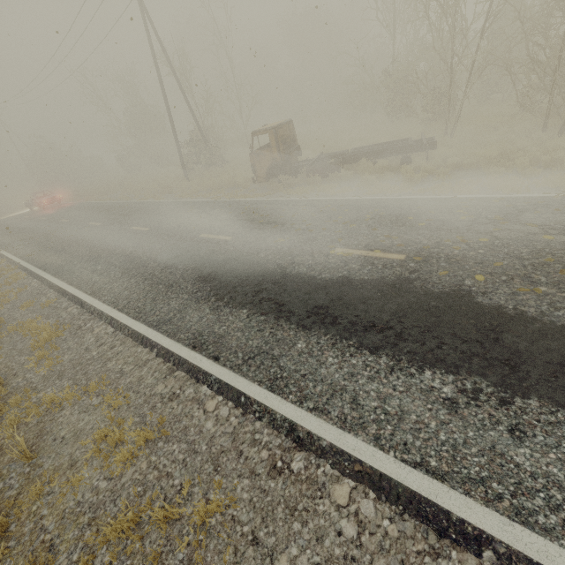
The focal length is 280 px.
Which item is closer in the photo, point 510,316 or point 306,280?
point 510,316

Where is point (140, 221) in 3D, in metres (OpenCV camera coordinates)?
(-6.52, -2.82, 13.00)

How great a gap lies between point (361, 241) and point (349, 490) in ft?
15.9

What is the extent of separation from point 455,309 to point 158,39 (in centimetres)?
2364

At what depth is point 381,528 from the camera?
246 cm

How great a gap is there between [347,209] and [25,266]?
1304 cm

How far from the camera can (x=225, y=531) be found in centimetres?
272

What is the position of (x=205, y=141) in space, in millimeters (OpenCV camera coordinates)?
(-6020, -10973, 22016)

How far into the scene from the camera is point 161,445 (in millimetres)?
3631

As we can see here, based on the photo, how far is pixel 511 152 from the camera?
8.89 metres

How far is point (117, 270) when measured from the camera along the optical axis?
855 centimetres

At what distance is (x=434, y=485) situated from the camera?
8.25ft

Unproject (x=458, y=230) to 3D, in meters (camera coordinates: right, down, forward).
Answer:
(3.64, -1.07, 5.83)

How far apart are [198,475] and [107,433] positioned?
1700mm

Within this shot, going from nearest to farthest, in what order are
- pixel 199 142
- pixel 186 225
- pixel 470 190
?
pixel 470 190 < pixel 186 225 < pixel 199 142

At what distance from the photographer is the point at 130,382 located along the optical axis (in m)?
4.72

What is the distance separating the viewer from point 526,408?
9.19 ft

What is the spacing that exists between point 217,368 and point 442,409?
299 centimetres

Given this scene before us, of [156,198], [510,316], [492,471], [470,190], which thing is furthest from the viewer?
[156,198]

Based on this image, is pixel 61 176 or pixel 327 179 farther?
pixel 61 176

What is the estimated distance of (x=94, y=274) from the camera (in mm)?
8836

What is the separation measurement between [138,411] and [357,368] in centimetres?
325

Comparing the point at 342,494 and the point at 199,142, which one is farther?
the point at 199,142
